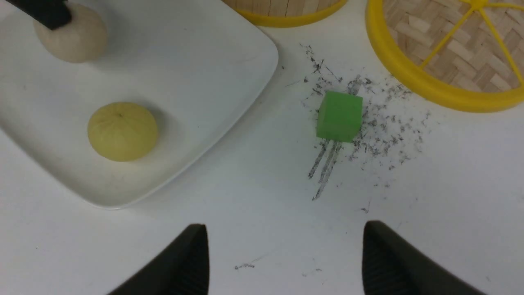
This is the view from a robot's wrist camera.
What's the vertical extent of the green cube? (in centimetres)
3.5 centimeters
